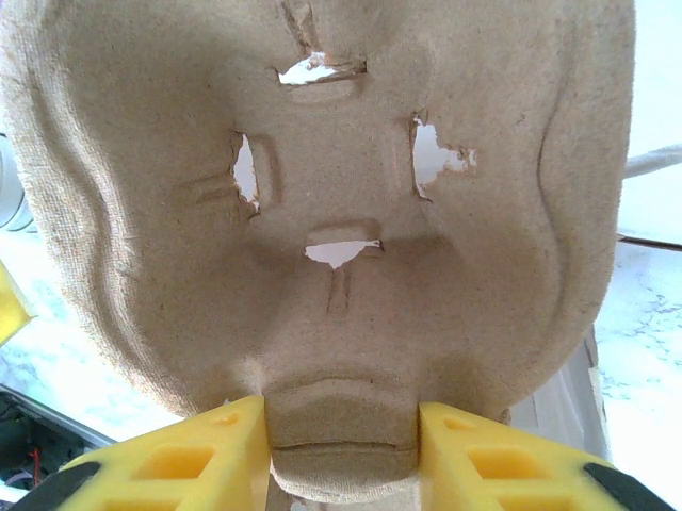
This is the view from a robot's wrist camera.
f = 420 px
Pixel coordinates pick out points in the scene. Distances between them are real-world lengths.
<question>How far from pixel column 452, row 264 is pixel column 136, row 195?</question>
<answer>7.2 centimetres</answer>
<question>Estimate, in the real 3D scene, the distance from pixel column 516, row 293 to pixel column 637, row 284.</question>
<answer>29.7 centimetres</answer>
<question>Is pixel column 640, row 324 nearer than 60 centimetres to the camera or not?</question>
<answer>Yes</answer>
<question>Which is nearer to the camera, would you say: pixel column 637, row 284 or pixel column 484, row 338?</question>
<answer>Pixel column 484, row 338</answer>
